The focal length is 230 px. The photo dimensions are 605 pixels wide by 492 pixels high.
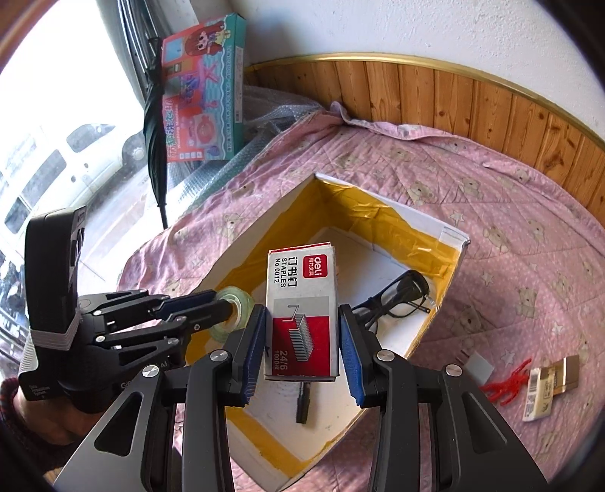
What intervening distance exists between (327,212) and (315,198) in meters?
0.04

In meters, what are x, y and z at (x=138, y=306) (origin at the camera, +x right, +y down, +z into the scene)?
(-0.128, 0.045, 0.150)

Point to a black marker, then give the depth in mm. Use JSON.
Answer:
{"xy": [303, 403], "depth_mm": 241}

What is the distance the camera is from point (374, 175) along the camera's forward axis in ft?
1.43

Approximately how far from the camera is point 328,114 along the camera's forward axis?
0.57 meters

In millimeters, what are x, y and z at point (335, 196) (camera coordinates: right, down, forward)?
(51, -76, 321)

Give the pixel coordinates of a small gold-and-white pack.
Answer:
[550, 386]

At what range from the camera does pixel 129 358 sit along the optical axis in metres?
0.10

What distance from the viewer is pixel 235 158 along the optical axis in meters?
0.59

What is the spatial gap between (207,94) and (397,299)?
706 mm

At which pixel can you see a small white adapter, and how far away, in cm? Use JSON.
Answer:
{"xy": [480, 366], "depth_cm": 19.6}

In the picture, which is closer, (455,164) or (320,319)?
(320,319)

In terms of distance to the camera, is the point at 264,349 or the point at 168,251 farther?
the point at 168,251

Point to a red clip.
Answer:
(508, 386)

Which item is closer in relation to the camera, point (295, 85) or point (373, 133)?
point (373, 133)

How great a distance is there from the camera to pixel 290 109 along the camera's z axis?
525 millimetres

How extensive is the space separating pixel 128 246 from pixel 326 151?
60.7cm

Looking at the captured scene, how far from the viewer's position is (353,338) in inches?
3.49

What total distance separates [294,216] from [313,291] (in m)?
0.23

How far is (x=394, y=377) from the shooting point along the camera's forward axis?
0.215 feet

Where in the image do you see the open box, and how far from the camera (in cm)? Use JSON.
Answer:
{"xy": [451, 242], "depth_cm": 21.9}

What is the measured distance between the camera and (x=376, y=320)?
28.8cm

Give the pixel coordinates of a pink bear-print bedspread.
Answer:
(510,265)
